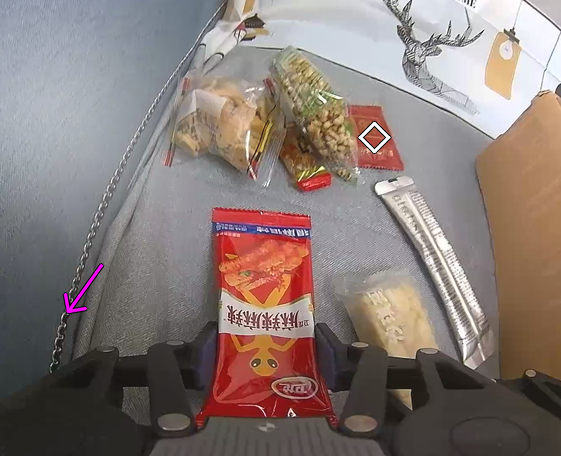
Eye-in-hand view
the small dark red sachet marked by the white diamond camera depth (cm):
26.1
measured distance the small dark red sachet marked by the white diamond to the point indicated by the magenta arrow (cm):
25.7
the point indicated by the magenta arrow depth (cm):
12.1
